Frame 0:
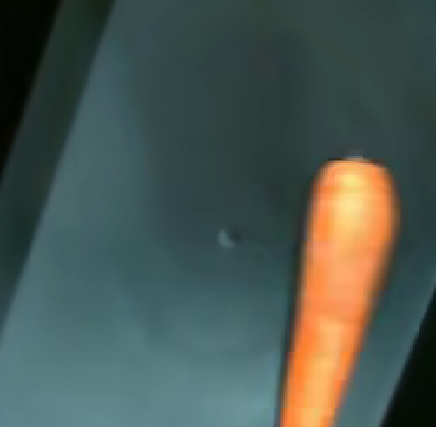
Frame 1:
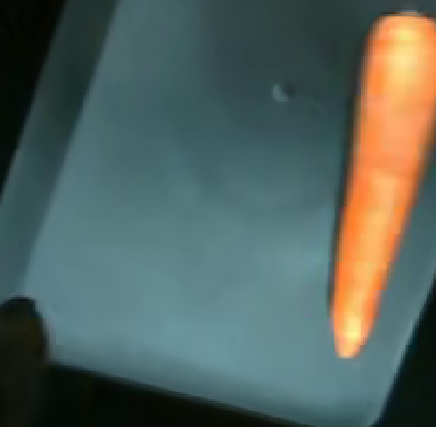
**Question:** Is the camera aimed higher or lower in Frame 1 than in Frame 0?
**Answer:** Lower.

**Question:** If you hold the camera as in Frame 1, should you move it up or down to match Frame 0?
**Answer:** Up.

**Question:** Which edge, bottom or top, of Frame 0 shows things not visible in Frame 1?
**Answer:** Top.

